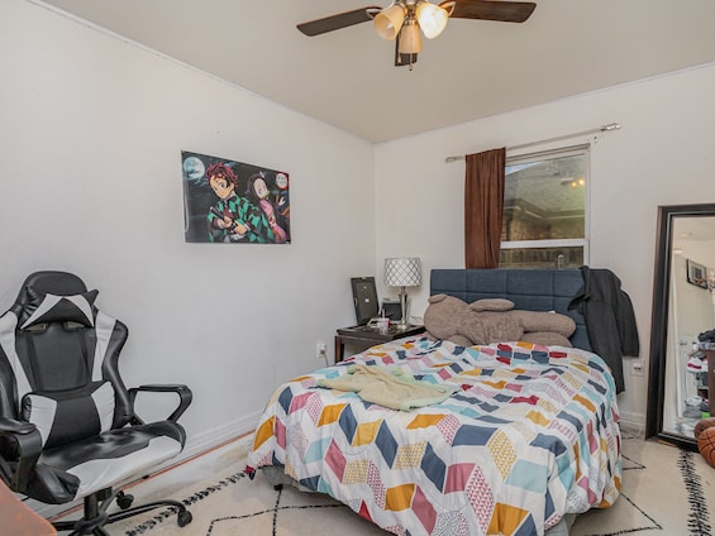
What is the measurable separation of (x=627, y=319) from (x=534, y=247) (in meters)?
0.93

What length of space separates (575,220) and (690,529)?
7.32 feet

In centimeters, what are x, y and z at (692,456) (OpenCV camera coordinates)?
(216, 122, 250)

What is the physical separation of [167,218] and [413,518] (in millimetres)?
2241

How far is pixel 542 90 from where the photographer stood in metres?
3.11

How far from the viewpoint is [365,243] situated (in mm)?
4336

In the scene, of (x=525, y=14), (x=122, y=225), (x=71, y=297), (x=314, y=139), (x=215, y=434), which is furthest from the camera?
(x=314, y=139)

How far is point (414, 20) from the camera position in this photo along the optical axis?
173 cm

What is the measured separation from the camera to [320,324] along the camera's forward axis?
3.79 meters

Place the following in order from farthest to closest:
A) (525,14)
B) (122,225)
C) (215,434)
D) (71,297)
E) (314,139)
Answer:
(314,139)
(215,434)
(122,225)
(71,297)
(525,14)

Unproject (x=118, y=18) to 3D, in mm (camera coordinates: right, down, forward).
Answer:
(-1298, -1361, 2239)

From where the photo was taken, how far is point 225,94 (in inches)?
118

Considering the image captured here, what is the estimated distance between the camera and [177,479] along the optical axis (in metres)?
2.46

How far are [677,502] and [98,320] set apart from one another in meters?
3.17

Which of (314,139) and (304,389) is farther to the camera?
(314,139)

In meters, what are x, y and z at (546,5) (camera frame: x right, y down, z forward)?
(0.99, -1.38, 2.07)

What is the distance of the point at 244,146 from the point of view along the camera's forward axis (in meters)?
3.13

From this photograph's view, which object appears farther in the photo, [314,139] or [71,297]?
[314,139]

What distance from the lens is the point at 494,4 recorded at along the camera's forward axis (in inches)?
64.2

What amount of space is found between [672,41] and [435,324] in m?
2.48

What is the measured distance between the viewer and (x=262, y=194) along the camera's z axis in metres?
3.22

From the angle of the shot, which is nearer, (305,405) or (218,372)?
(305,405)

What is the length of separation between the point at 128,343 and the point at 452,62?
2.73 m
